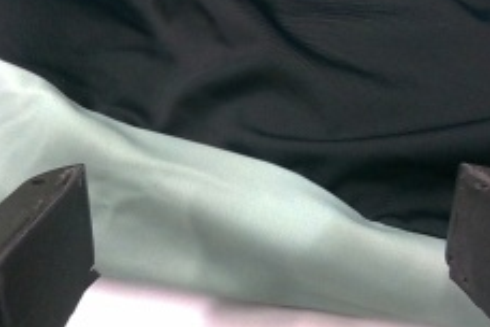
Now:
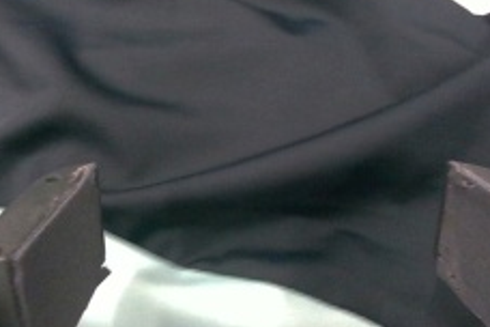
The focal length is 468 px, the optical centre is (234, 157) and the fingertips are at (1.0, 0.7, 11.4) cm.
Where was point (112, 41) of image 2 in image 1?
[310, 10]
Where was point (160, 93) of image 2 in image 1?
[356, 60]
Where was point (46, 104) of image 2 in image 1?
[251, 57]
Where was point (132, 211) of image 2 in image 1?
[332, 161]
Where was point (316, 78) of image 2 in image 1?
out of view
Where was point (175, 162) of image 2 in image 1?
[369, 123]
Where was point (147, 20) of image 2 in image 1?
out of view
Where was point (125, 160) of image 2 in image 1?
[326, 114]
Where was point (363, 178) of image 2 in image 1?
out of view
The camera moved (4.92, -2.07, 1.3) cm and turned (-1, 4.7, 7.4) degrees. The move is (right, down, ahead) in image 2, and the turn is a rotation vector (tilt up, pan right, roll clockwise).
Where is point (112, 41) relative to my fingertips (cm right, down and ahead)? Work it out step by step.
Match in image 1: (310, 10)
Lens distortion: small
With the camera's turn undone = (310, 10) rotated by (1, -4.7, -7.4) degrees = (251, -4)
Shift in x = 251 - 112 = 139 px
Pixels from centre = 251 - 234 = 17 px
Depth = (focal length * move right - pixels from centre * move ahead) / shift = (468 * 4.92 - 17 * 1.3) / 139 = (2302.56 - 22.1) / 139 = 2280.46 / 139 = 16.4 cm
Right of the camera = (x - centre x) * depth / focal length = (112 - 234) * 16.4 / 468 = -4.3 cm
Down from the camera = (y - centre y) * depth / focal length = (41 - 157) * 16.4 / 468 = -4.1 cm
From the fingertips = (right, down, depth) - fingertips = (-4.3, -4.1, 16.4) - (1.0, 0.7, 11.4) = (-5.3, -4.8, 5.0) cm
Between the fingers? no
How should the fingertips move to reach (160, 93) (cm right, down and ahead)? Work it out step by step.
Match in image 1: (356, 60)
Lens distortion: small
With the camera's turn undone = (356, 60) rotated by (1, -4.7, -7.4) degrees = (303, 41)
Shift in x = 303 - 160 = 143 px
Pixels from centre = 303 - 234 = 69 px
Depth = (focal length * move right - pixels from centre * move ahead) / shift = (468 * 4.92 - 69 * 1.3) / 143 = (2302.56 - 89.7) / 143 = 2212.86 / 143 = 15.5 cm
Right of the camera = (x - centre x) * depth / focal length = (160 - 234) * 15.5 / 468 = -2.5 cm
Down from the camera = (y - centre y) * depth / focal length = (93 - 157) * 15.5 / 468 = -2.1 cm
From the fingertips = (right, down, depth) - fingertips = (-2.5, -2.1, 15.5) - (1.0, 0.7, 11.4) = (-3.5, -2.8, 4.1) cm
Between the fingers? no
